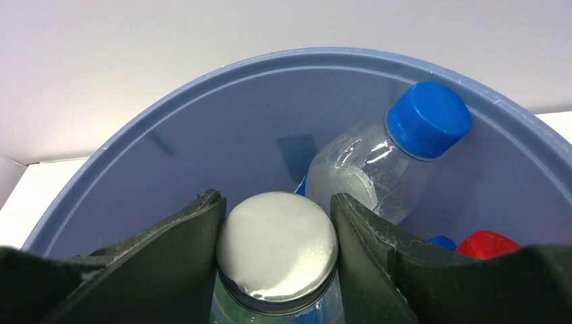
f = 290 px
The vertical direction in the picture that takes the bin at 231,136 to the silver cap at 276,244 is down.
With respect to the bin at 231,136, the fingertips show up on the right side of the frame.
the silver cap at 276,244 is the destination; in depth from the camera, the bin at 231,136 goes closer
